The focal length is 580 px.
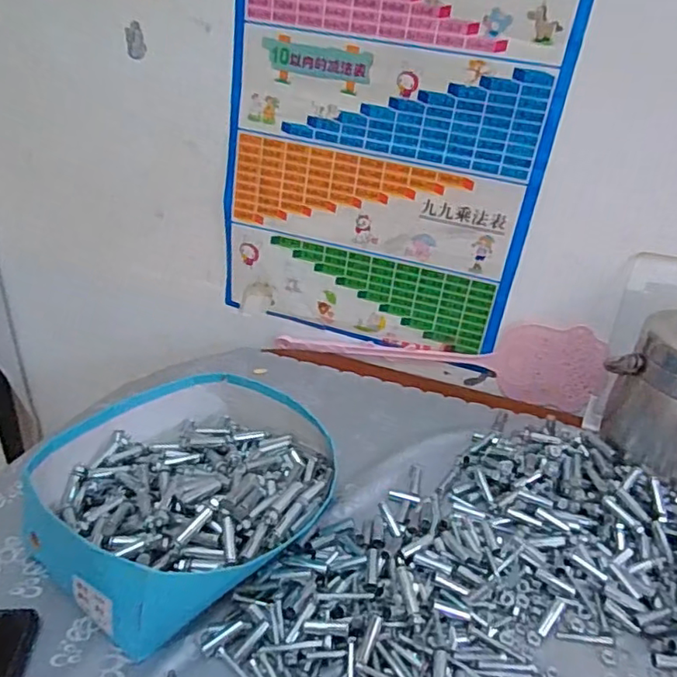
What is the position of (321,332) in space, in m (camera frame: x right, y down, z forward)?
(-0.030, -0.010, 0.984)

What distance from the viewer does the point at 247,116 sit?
2.848ft

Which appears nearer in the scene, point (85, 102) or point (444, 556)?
point (444, 556)

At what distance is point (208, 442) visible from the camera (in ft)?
2.165

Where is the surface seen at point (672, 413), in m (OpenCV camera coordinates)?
(0.391, 0.088, 0.672)

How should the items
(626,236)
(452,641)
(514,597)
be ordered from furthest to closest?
1. (626,236)
2. (514,597)
3. (452,641)

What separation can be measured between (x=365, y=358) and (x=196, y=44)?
54.9 centimetres

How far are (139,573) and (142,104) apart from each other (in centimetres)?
75.4

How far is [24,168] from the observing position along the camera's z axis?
41.80 inches

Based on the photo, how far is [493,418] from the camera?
2.798 ft

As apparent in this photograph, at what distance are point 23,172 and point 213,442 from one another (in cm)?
73.5

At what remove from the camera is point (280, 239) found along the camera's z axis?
0.931 meters

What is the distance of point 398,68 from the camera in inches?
30.34

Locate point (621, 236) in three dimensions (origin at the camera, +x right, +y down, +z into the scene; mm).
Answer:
(392, -142, 798)

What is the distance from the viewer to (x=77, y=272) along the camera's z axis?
3.738 feet

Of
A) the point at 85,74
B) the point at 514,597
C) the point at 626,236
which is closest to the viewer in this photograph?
the point at 514,597

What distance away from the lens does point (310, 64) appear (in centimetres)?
80.7

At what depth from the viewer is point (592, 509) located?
659mm

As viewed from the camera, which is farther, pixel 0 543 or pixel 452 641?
pixel 0 543

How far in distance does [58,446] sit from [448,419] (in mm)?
512

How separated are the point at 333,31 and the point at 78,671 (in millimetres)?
782

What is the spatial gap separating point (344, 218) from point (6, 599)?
0.635m
